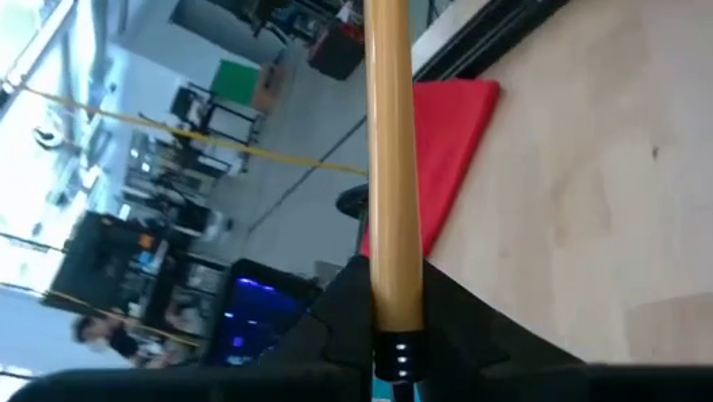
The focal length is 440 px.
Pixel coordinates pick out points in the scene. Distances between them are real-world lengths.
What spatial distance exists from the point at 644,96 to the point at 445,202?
197 mm

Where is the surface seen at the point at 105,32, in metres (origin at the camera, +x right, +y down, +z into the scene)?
(-2.781, -1.868, 4.798)

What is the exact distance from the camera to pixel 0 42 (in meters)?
4.06

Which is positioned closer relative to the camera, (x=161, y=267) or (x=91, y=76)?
(x=161, y=267)

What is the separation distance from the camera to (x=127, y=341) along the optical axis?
324.9 cm

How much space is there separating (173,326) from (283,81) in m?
3.58

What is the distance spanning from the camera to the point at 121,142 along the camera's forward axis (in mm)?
4790

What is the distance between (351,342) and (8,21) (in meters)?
5.54

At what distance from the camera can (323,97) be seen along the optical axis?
495.2 cm

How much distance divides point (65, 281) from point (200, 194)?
2.77 meters

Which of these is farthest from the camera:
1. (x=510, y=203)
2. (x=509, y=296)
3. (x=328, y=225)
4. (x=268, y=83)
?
(x=268, y=83)

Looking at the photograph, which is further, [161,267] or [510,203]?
[161,267]

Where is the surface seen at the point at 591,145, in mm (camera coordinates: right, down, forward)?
(173, -41, 325)

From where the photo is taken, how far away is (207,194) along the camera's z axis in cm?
533.2

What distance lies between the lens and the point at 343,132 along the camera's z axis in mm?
3885

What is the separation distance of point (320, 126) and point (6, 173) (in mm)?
2994

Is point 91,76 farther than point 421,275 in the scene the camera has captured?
Yes

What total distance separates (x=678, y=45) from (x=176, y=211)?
5309 mm

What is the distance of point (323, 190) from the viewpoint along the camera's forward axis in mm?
3700

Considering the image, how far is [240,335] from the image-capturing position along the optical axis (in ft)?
7.73

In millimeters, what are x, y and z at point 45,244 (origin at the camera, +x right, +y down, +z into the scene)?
(-2849, 399, 3949)

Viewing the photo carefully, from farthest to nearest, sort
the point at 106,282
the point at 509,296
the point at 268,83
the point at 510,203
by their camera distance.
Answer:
the point at 268,83
the point at 106,282
the point at 510,203
the point at 509,296

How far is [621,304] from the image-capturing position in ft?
0.86
